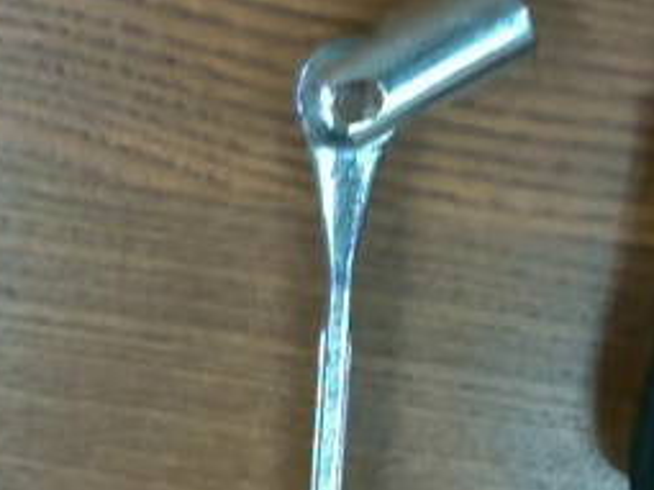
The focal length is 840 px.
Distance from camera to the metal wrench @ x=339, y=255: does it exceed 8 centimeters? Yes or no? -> Yes
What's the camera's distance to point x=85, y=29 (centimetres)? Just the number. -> 13.1
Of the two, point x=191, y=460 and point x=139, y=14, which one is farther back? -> point x=191, y=460
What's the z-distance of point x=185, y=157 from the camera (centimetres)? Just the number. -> 13.8
